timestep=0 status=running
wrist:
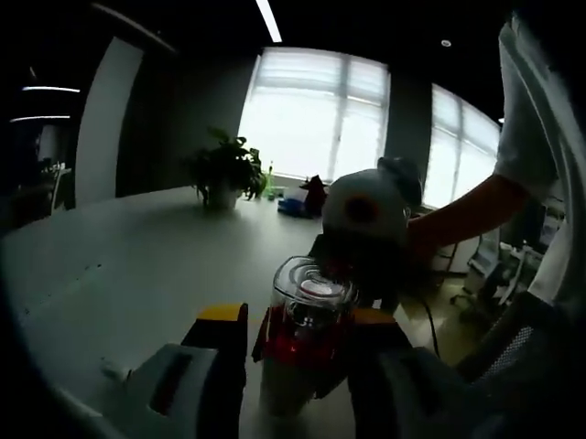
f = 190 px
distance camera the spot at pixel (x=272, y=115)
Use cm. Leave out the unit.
215.0
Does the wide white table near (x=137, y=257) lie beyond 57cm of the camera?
No.
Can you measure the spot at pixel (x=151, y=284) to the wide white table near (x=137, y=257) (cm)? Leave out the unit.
11.3
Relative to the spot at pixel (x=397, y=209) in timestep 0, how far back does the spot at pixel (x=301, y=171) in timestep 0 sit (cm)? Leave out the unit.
214.1
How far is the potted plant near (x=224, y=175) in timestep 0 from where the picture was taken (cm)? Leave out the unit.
72.5
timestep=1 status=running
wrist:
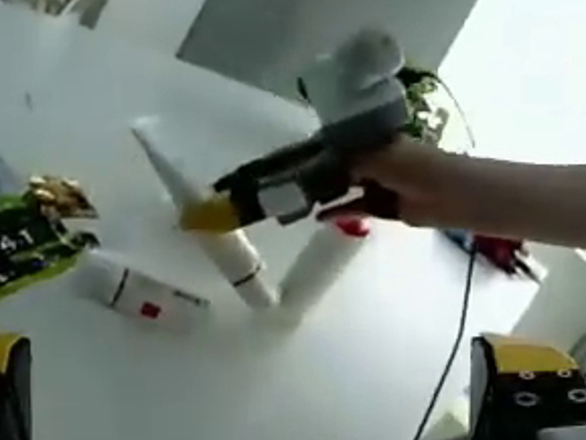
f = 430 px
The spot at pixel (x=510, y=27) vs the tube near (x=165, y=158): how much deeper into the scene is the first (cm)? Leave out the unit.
194.8
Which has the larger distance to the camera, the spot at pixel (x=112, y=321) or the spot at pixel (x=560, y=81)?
spot at pixel (x=560, y=81)
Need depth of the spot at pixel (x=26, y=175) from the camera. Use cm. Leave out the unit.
38.2
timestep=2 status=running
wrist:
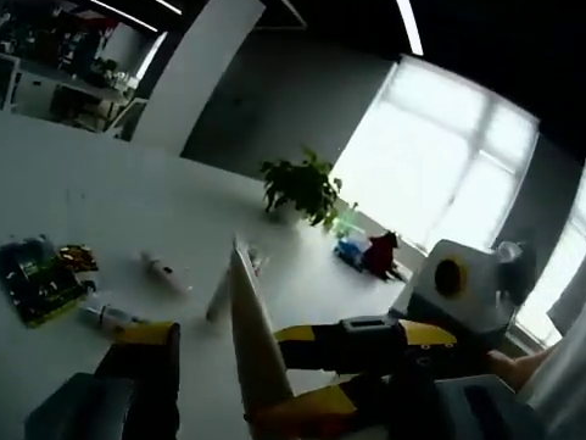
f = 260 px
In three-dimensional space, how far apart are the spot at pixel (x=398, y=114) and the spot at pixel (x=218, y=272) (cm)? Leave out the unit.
255.8
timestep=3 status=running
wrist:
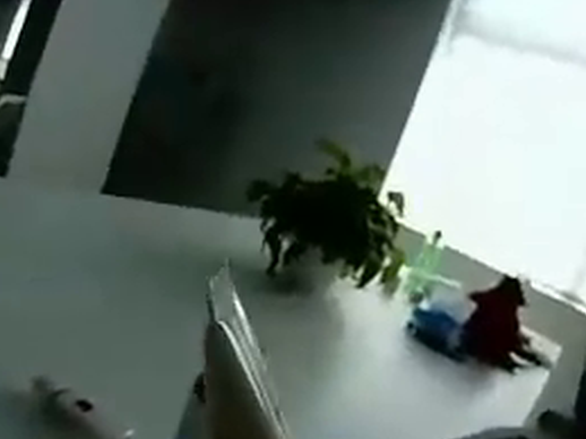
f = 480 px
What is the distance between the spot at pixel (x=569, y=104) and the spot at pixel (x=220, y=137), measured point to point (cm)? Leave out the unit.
230.9
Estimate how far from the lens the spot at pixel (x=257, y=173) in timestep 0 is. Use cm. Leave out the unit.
78.6
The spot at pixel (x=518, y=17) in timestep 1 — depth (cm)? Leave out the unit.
222.7
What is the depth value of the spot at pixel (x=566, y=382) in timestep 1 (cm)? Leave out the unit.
8.6
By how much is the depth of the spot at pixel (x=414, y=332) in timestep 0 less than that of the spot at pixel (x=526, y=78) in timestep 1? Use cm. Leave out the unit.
199.2
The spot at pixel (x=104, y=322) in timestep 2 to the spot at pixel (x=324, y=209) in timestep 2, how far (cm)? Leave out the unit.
94.5
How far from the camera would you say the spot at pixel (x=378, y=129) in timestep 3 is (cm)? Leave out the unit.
273.0
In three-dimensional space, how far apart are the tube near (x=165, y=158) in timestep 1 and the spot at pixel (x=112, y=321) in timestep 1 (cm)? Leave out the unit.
13.7
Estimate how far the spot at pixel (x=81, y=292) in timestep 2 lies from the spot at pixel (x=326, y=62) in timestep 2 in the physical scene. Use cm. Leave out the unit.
331.5
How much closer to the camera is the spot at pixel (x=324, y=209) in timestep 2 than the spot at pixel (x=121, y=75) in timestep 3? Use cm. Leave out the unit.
179.7
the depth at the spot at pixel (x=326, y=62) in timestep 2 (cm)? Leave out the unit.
276.5
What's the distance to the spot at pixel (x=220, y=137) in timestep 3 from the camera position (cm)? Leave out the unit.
337.3
